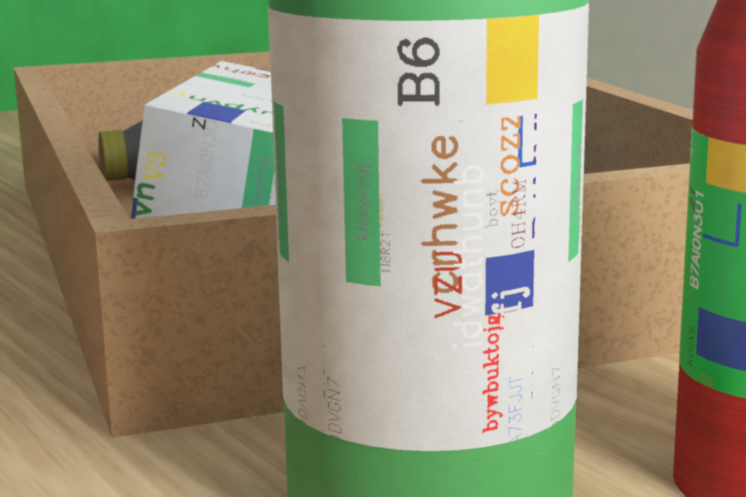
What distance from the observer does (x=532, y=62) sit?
0.33 meters

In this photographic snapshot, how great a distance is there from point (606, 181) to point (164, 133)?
206 millimetres

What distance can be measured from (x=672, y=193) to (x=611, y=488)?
139 millimetres

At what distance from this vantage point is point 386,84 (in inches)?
12.67

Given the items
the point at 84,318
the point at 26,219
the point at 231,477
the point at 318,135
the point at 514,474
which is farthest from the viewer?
the point at 26,219

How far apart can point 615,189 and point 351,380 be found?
18.4 centimetres

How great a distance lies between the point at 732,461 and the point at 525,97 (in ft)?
0.45

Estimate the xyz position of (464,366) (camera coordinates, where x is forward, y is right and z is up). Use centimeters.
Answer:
(34.2, 2.4, -3.1)

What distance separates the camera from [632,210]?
0.50m

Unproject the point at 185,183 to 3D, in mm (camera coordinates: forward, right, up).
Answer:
(588, -85, 30)

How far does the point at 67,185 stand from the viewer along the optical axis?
0.52 m

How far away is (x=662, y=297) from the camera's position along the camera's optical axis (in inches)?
20.21

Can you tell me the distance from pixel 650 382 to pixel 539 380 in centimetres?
15.3

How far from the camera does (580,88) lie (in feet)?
1.14

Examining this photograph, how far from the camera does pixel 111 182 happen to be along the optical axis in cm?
81.1

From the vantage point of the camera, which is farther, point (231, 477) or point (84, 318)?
point (84, 318)

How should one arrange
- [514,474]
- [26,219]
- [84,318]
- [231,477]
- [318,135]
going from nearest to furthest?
[318,135]
[514,474]
[231,477]
[84,318]
[26,219]

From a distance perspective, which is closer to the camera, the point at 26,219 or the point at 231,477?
the point at 231,477

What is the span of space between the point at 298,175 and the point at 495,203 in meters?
0.05

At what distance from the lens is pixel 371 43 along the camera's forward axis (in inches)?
12.60

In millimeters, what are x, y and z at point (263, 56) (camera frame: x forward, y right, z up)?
(831, -71, 124)

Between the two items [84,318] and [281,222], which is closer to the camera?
[281,222]

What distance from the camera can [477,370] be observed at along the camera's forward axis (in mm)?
343
